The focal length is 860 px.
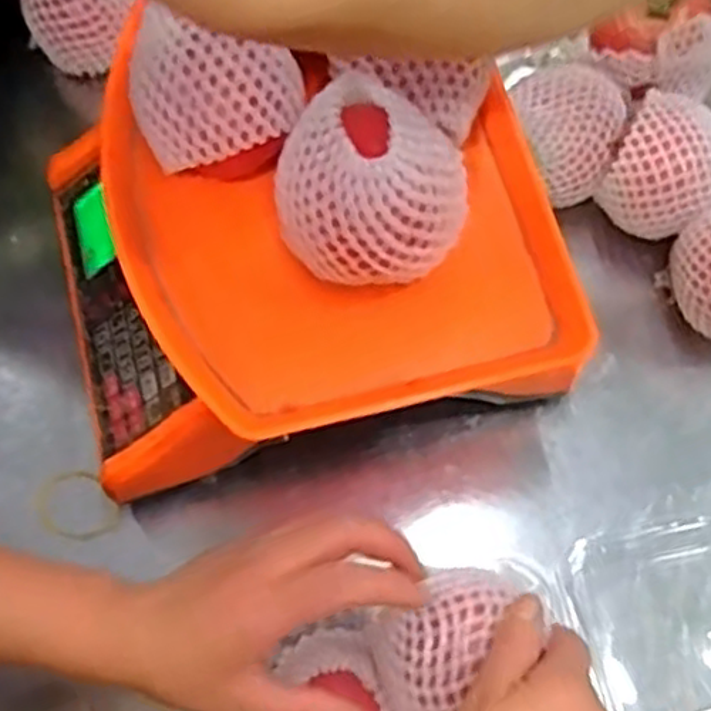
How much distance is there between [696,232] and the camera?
0.541 metres

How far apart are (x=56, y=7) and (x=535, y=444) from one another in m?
0.437

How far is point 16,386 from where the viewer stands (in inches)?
22.39

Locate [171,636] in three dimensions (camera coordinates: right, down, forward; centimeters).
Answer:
(-8.0, 12.2, 36.0)

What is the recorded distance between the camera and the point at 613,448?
1.766 ft

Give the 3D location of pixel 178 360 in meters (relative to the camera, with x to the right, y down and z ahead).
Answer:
(-0.089, 0.005, 0.440)

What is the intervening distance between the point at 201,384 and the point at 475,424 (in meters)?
0.192

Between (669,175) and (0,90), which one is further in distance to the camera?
(0,90)

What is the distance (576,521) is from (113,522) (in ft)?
0.936

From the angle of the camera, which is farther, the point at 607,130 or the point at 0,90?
the point at 0,90

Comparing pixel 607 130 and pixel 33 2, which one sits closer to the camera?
pixel 607 130

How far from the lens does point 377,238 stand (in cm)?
41.5

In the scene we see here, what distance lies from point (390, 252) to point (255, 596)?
0.572 ft

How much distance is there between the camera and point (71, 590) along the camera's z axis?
37.1 centimetres

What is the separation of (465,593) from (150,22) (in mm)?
320

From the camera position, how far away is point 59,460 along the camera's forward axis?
54.3 cm

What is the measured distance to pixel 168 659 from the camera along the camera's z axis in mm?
359

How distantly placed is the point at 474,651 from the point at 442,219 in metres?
0.204

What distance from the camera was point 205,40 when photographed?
17.26 inches

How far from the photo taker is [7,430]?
553mm

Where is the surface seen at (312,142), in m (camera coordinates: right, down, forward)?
(-0.019, -0.093, 0.413)
